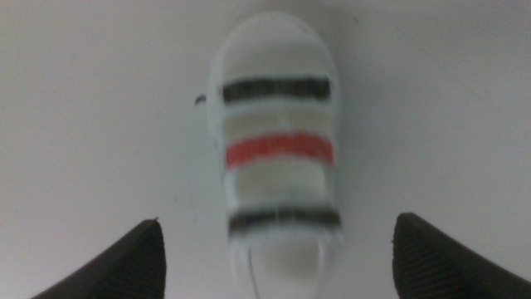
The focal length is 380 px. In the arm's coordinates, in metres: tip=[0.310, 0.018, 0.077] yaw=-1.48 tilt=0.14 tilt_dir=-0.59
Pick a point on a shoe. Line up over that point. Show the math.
Shoe: pixel (278, 149)
Where the gripper would land: (270, 216)
Gap right in the picture ≈ 0.004 m
Gap up in the picture ≈ 0.024 m
Picture right, in the arm's axes = (cos(yaw), sin(yaw)) = (cos(-1.48), sin(-1.48)) = (0.091, -0.996)
Picture up, in the arm's axes = (-sin(yaw), cos(yaw)) = (0.996, 0.091)
Move = gap right × picture right + gap up × picture up = 0.004 × (0.091, -0.996) + 0.024 × (0.996, 0.091) = (0.024, -0.002) m
Goal = tip + move = (0.310, 0.018) + (0.024, -0.002) = (0.334, 0.016) m
Distance to move = √(0.024² + (-0.002)²) = 0.024 m
Already lined up (within 0.02 m)? 0.024 ≥ 0.02, so no
